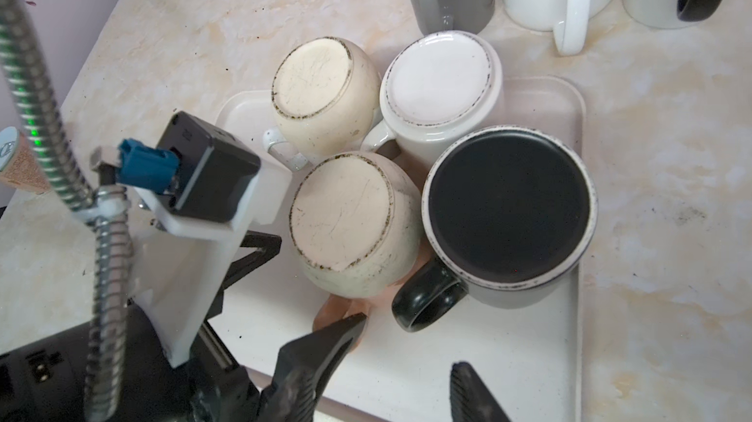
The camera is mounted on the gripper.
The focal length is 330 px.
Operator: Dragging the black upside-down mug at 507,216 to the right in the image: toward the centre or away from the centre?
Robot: away from the centre
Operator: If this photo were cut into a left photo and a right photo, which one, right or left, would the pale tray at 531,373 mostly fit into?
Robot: right
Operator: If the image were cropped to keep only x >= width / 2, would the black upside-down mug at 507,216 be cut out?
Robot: no
